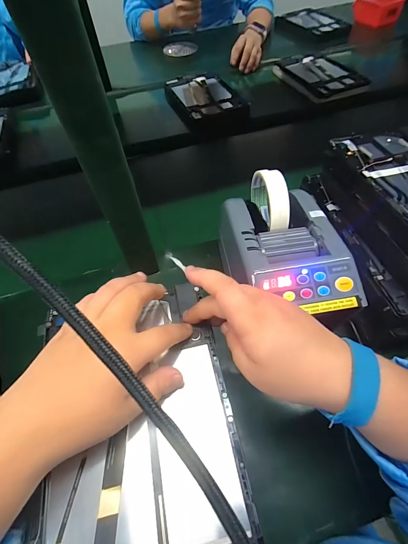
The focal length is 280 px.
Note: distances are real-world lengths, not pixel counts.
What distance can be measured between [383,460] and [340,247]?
0.591ft

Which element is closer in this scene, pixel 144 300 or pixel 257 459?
pixel 144 300

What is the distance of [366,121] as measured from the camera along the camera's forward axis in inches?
46.25

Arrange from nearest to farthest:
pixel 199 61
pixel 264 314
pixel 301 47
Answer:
pixel 264 314 < pixel 199 61 < pixel 301 47

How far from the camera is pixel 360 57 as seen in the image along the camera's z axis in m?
1.125

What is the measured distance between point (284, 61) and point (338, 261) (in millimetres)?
864

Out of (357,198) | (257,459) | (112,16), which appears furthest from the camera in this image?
(112,16)

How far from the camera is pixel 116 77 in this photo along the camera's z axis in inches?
40.62

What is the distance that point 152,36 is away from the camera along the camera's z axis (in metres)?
0.994

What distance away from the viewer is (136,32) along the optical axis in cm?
102.1

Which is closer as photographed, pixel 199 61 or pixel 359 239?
pixel 359 239

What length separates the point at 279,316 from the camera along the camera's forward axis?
0.641ft

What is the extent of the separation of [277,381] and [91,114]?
0.832ft

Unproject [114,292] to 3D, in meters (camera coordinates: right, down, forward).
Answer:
(-0.069, 0.016, 0.216)

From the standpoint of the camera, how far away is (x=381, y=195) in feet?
1.036

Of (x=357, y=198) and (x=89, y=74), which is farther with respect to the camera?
(x=357, y=198)

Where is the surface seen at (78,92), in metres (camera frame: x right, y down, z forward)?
(-0.098, -0.140, 0.217)

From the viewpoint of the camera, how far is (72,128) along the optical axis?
0.769 feet

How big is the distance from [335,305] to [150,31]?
3.886 ft

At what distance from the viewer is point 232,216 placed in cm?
32.4

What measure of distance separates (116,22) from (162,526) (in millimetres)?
1740

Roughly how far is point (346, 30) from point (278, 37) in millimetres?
241

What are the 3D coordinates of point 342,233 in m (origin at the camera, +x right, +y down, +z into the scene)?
(0.180, -0.050, 0.364)
